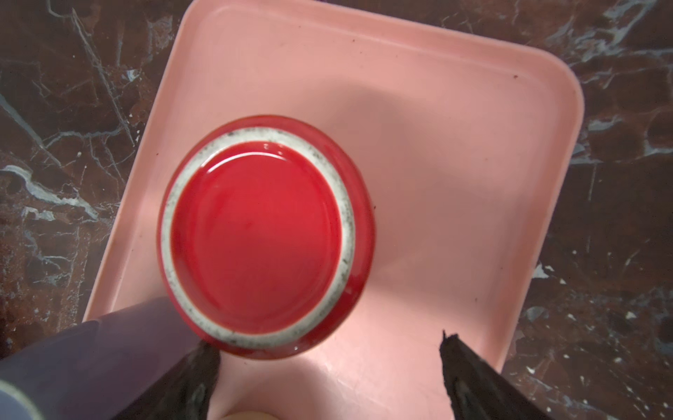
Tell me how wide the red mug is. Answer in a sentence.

That'd be about 7.6 centimetres.

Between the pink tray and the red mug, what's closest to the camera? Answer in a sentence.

The red mug is in front.

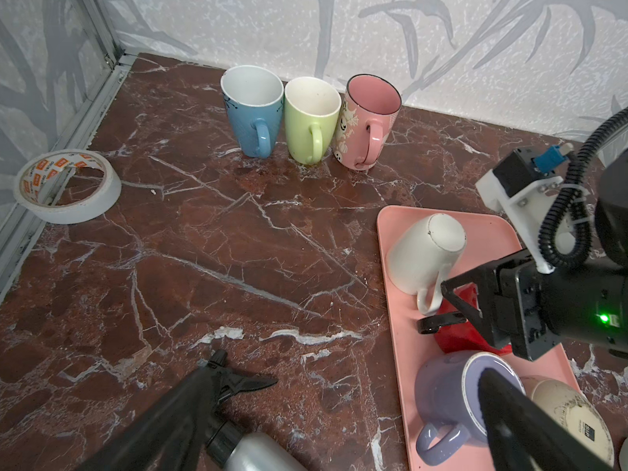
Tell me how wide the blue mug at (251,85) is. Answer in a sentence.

That'd be about 7.7 centimetres.

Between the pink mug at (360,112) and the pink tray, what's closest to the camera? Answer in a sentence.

The pink mug is in front.

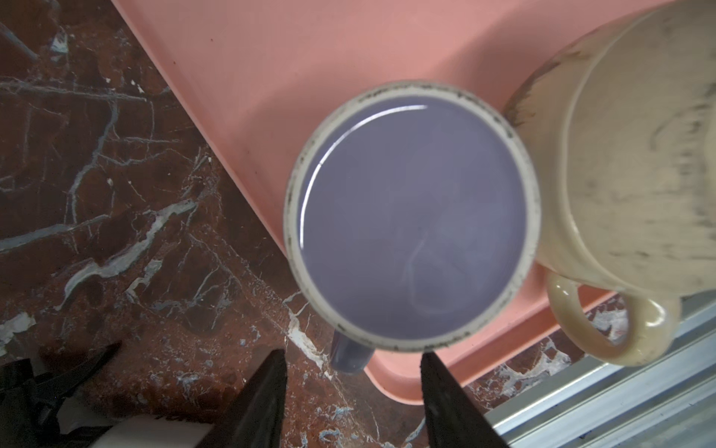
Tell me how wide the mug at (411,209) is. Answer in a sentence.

That'd be about 7.3 centimetres.

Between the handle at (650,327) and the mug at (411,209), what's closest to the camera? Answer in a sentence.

The mug is in front.

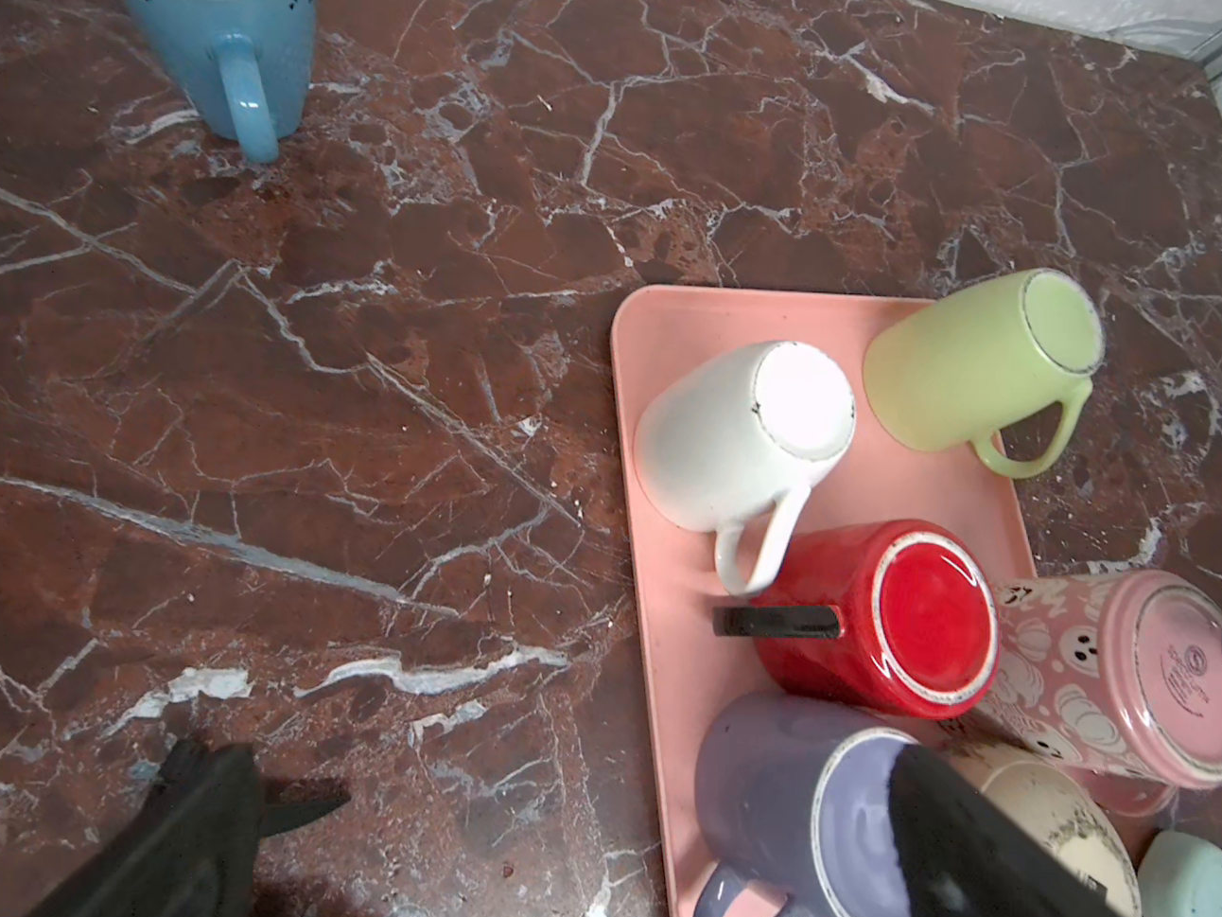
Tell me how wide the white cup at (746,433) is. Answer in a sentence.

That'd be about 7.7 centimetres.

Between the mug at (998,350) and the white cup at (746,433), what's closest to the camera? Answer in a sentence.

The white cup is in front.

